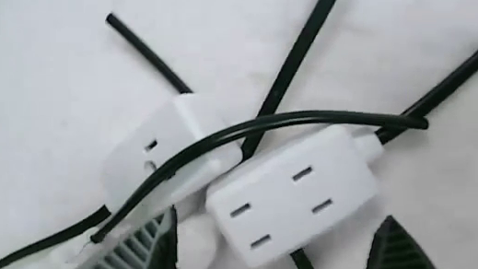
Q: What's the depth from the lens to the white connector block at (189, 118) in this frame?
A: About 0.152 meters from the camera.
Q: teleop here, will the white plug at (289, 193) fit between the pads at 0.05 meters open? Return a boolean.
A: true
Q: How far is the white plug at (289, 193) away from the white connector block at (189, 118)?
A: Around 0.045 meters.
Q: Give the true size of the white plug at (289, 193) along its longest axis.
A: close to 0.062 meters
